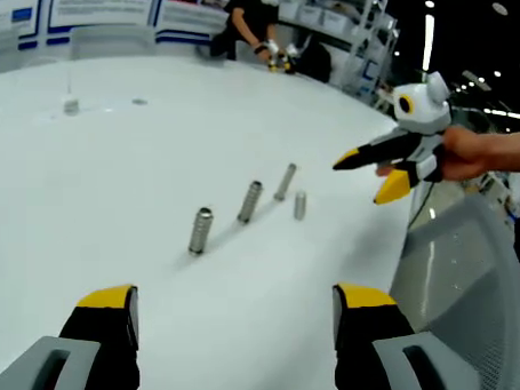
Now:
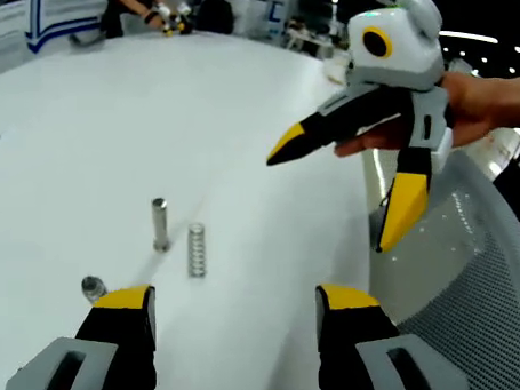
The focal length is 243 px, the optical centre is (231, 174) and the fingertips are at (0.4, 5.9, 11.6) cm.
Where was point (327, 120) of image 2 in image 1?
[373, 149]
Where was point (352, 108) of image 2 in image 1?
[390, 144]
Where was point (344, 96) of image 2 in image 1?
[387, 136]
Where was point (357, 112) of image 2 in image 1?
[392, 147]
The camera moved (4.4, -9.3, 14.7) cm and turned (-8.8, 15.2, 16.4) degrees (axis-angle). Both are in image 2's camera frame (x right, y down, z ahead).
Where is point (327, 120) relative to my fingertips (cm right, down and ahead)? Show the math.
In image 1: (373, 149)
Lens distortion: too large to triangulate
Depth by eye ≈ 20.3 cm
Right of the camera ≈ 8.6 cm
Down from the camera ≈ -4.9 cm
From the fingertips = (right, down, depth) − fingertips = (8.6, -4.9, 20.3) − (0.4, 5.9, 11.6) = (8.2, -10.8, 8.7) cm
If I closed now, would that point be between the fingertips? no
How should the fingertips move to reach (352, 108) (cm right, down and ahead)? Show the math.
In image 1: (390, 144)
Lens distortion: too large to triangulate
Depth by eye ≈ 19.2 cm
Right of the camera ≈ 10.8 cm
Down from the camera ≈ -5.9 cm
From the fingertips = (right, down, depth) − fingertips = (10.8, -5.9, 19.2) − (0.4, 5.9, 11.6) = (10.4, -11.8, 7.6) cm
If I closed now, would that point be between the fingertips? no
